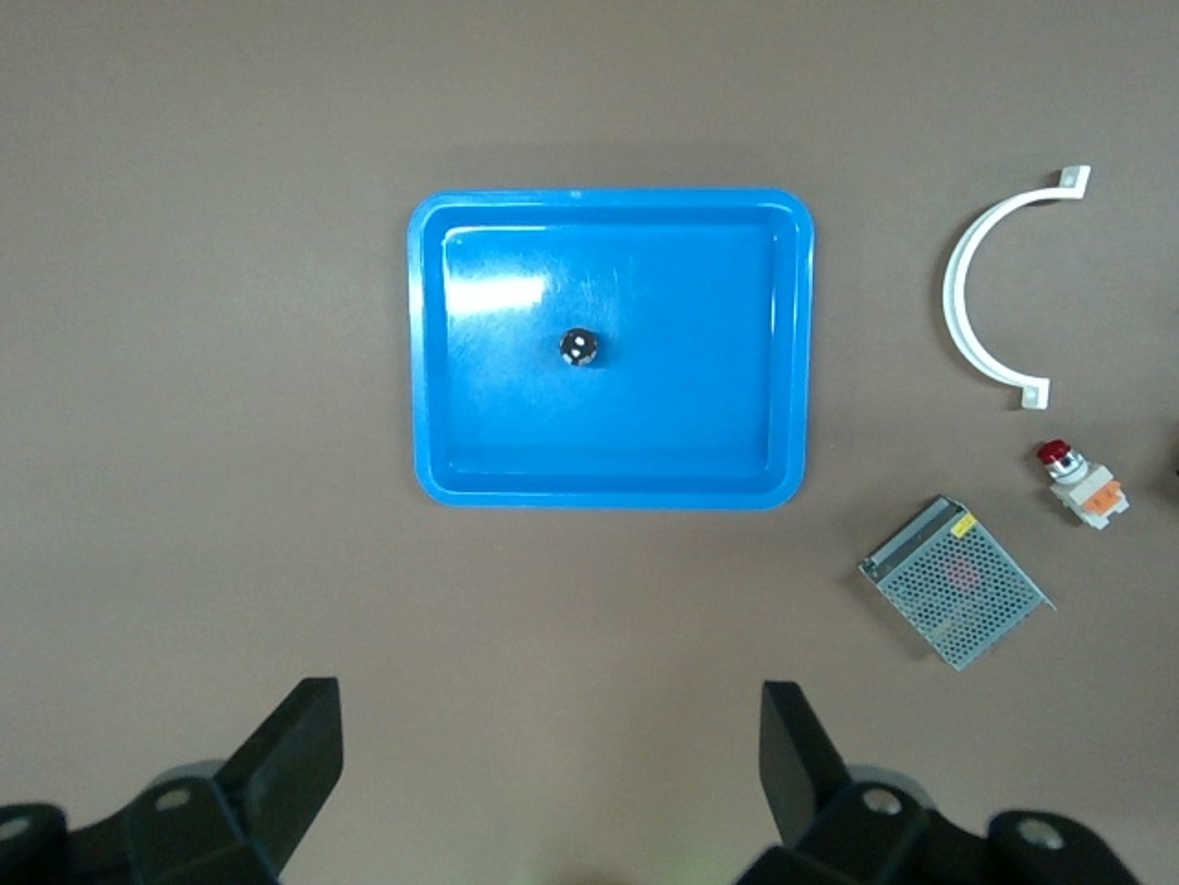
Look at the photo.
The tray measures 33.4 centimetres across.
